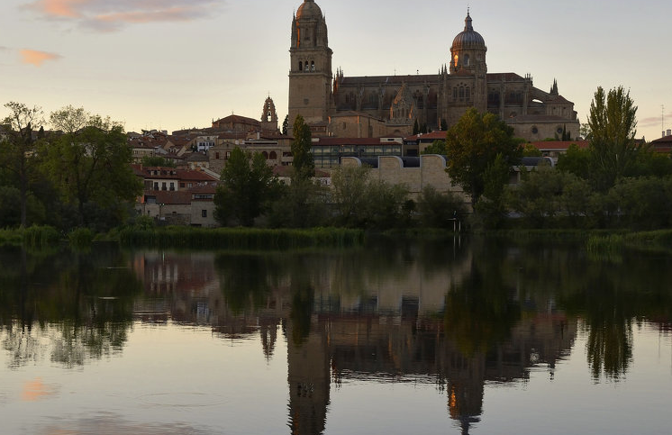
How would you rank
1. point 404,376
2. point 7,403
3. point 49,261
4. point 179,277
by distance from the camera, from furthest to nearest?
point 49,261 → point 179,277 → point 404,376 → point 7,403

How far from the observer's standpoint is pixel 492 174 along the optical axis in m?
78.4

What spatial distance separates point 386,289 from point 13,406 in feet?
54.7

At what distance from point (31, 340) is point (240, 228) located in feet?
143

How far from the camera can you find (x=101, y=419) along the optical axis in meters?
9.66

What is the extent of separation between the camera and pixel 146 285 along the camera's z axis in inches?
1056

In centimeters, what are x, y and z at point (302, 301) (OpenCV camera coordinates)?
(-76, 189, 2227)

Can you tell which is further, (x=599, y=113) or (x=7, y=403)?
(x=599, y=113)

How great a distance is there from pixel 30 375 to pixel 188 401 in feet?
8.64

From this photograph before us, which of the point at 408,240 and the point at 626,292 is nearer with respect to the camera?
the point at 626,292

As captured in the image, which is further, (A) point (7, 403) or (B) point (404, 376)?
(B) point (404, 376)

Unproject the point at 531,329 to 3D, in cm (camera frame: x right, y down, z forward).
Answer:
(342, 197, 1749)

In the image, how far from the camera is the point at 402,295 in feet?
79.6

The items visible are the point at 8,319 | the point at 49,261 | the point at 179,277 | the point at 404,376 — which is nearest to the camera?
the point at 404,376

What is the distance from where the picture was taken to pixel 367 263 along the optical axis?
38862 millimetres

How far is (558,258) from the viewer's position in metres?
43.7

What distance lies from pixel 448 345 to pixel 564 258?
94.4 ft

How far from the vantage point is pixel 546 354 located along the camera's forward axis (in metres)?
14.6

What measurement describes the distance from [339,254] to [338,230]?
14875 mm

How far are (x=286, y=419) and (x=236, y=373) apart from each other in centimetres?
288

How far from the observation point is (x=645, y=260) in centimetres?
4150

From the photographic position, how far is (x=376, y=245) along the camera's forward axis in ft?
192

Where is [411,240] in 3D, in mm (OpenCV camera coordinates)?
(5251, 1653, 69536)
